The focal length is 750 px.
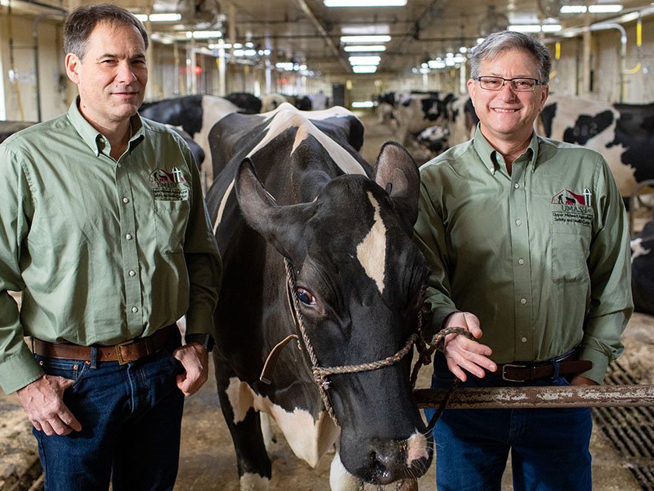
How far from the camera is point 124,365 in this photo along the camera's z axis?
2.06m

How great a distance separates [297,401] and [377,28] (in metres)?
25.5

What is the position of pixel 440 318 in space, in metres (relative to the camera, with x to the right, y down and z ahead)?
(0.29, 0.19, 1.95)

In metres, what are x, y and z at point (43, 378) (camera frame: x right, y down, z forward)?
(-0.76, 0.35, 1.97)

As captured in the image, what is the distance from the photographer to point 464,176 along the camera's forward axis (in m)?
2.19

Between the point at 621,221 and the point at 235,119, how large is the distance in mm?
3240

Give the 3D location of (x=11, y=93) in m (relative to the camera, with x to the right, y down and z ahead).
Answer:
(-7.29, -3.51, 16.99)

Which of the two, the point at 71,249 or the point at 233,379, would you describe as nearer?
the point at 71,249

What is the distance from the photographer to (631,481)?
3768 millimetres

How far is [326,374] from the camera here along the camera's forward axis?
6.31ft

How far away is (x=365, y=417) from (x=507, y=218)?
2.33 ft

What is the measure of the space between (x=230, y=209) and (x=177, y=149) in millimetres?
990

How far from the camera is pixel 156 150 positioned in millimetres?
2196

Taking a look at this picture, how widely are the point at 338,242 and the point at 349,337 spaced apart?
241 mm

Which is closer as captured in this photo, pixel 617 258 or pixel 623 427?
pixel 617 258

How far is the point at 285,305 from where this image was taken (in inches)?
96.8

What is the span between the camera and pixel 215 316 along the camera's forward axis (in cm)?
303

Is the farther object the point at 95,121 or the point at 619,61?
the point at 619,61

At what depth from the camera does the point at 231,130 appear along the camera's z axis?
4.71m

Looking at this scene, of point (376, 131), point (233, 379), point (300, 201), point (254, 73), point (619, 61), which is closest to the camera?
point (300, 201)

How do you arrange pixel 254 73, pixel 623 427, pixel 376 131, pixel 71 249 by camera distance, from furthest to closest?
pixel 254 73 > pixel 376 131 > pixel 623 427 > pixel 71 249

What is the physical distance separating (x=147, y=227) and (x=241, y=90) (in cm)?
3947

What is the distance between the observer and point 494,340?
83.9 inches
